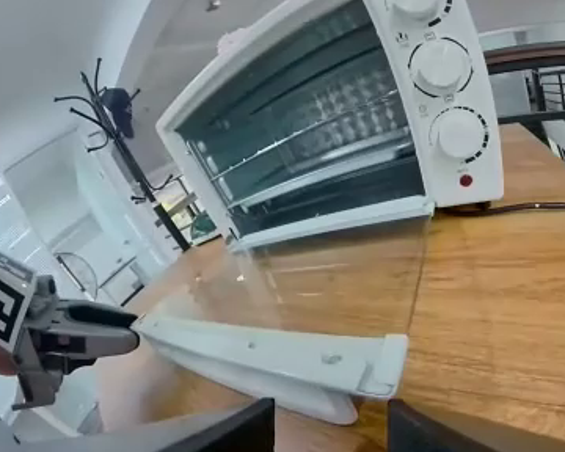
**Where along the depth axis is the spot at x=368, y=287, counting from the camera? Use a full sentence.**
The camera depth at the spot at x=368, y=287 is 20.3 centimetres.

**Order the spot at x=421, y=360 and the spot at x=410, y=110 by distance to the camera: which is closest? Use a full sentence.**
For the spot at x=421, y=360 versus the spot at x=410, y=110, closer to the camera is the spot at x=421, y=360.

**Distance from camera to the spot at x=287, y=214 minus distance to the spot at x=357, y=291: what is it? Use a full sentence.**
Along the optical axis, the spot at x=287, y=214 is offset behind the spot at x=357, y=291 by 17.2 centimetres.

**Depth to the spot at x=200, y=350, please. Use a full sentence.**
The spot at x=200, y=350 has a depth from the camera of 15.6 centimetres.

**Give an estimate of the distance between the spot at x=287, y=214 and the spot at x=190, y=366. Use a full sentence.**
Between the spot at x=287, y=214 and the spot at x=190, y=366, the distance is 25.2 centimetres.

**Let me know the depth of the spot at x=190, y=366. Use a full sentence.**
The spot at x=190, y=366 lies at roughly 23.0 centimetres from the camera.

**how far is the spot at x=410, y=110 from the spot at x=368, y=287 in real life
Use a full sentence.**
In the real scene, the spot at x=368, y=287 and the spot at x=410, y=110 are separated by 17.2 centimetres, point to point.

